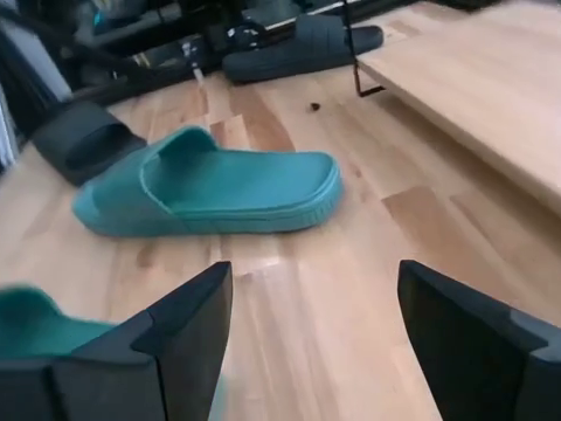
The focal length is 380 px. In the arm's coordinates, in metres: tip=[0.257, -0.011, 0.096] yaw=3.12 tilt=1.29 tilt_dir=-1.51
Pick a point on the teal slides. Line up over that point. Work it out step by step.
Teal slides: at (214, 186)
Going straight down, the gripper lands: below the image
Offset right in the image ≈ -0.099 m
Offset up in the image ≈ 0.203 m
Image right, in the arm's axes = (cos(yaw), sin(yaw)) = (cos(3.12), sin(3.12)) = (-1.000, 0.022)
Image up, in the arm's axes = (-sin(yaw), cos(yaw)) = (-0.022, -1.000)
Move = offset right · image right + offset up · image up = -0.099 · (-1.000, 0.022) + 0.203 · (-0.022, -1.000) = (0.095, -0.205) m
Goal = tip + move = (0.257, -0.011) + (0.095, -0.205) = (0.352, -0.216) m
Length of the move = √(0.095² + (-0.205)²) = 0.226 m
Lined up to begin with (within 0.02 m)? 0.226 ≥ 0.02, so no
